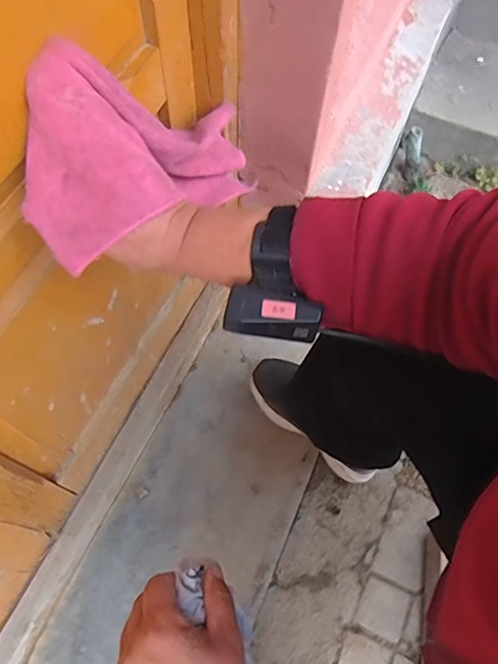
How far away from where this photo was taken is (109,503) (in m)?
0.804

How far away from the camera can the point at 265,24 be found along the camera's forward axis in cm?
53.2

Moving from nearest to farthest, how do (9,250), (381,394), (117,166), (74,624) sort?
(117,166), (9,250), (381,394), (74,624)

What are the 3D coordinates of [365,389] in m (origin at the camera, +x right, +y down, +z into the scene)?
(0.118, 0.058, 0.497)

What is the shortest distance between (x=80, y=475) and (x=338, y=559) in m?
0.440

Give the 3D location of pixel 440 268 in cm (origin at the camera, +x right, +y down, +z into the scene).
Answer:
(12.9, -4.3, 33.1)

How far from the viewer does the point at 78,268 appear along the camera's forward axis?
36.3cm

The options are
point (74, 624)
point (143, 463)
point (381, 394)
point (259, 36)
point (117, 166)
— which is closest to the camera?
point (117, 166)

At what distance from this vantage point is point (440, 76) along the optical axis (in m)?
1.120

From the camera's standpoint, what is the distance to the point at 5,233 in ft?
1.295

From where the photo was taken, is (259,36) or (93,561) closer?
(259,36)

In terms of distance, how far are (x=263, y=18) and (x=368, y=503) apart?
74.6cm

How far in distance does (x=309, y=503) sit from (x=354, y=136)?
616 mm

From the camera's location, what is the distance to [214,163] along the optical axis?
0.549 metres

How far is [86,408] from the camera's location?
26.63 inches

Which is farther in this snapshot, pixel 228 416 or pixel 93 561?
pixel 228 416

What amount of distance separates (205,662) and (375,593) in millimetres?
567

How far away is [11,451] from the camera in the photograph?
552 mm

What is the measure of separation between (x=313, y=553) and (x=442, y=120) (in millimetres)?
911

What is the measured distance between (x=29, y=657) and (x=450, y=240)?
2.559 feet

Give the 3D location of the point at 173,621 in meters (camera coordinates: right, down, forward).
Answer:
(-0.052, 0.200, 0.341)

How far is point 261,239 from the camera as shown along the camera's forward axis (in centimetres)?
36.8

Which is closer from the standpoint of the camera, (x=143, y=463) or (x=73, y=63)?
(x=73, y=63)
